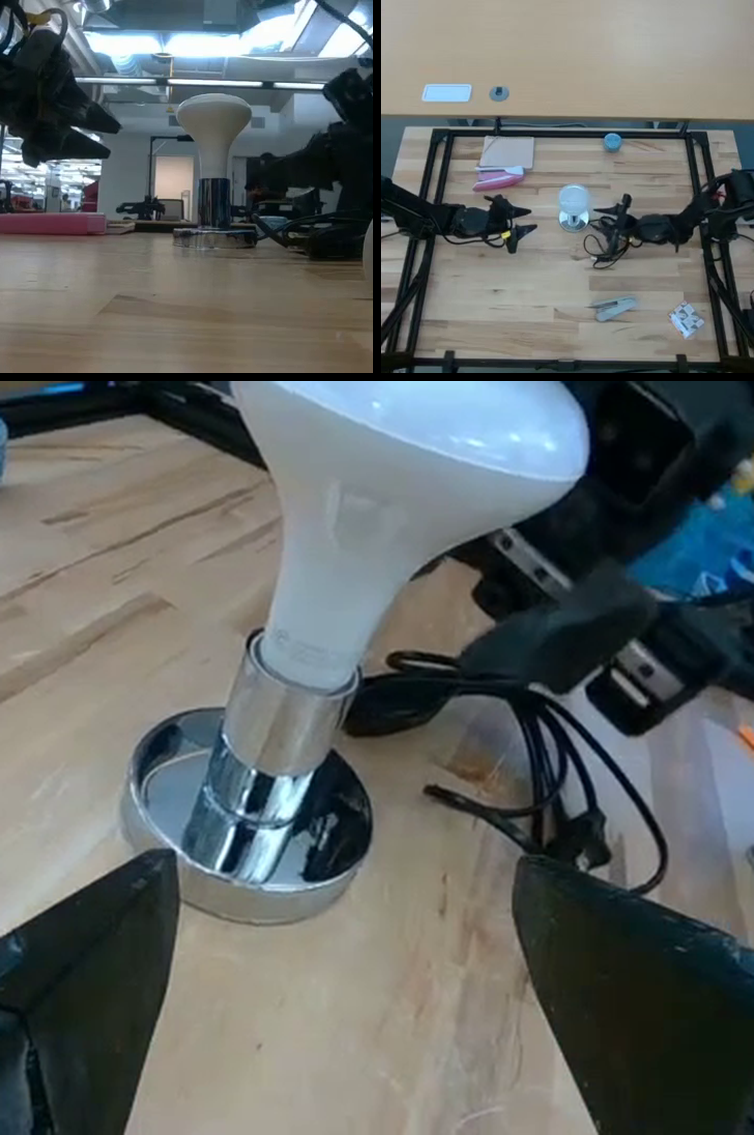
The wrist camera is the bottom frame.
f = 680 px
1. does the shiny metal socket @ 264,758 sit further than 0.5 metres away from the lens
no
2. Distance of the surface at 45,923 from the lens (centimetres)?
around 7 centimetres
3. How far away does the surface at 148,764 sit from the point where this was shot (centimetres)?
around 25 centimetres
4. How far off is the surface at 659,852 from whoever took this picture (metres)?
around 0.38 metres
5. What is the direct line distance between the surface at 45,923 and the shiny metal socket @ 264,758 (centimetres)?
around 16 centimetres
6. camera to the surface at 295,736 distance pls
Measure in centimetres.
around 23 centimetres
